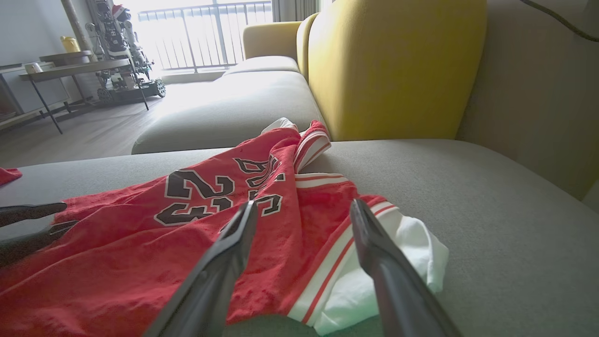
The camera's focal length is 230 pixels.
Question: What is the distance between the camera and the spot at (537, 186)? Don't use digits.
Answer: Twenty-nine centimetres.

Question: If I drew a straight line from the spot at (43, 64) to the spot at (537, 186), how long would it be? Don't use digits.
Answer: Three hundred eleven centimetres.

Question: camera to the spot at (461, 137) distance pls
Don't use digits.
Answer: Fifty-five centimetres.

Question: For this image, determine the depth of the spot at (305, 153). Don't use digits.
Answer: Thirty-one centimetres.

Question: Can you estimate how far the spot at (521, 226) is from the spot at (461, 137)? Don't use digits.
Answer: Thirty-nine centimetres.

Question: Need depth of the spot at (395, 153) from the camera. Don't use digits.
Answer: Thirty-nine centimetres.

